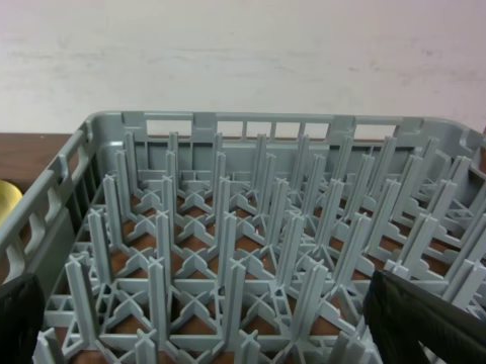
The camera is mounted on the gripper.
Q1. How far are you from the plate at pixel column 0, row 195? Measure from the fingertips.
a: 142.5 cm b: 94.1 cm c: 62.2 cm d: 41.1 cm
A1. d

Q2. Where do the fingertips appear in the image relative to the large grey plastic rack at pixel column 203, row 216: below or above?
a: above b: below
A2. b

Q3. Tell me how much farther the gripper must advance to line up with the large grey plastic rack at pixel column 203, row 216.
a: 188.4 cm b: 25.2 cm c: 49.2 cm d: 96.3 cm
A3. b

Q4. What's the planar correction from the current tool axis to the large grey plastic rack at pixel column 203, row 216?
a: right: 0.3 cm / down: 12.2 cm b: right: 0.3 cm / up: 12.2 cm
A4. a

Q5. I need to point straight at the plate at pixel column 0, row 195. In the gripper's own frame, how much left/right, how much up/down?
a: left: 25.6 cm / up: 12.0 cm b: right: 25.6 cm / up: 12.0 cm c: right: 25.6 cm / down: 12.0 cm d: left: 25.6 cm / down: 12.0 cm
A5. d

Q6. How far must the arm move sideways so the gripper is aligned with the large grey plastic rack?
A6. Right: 0.3 cm

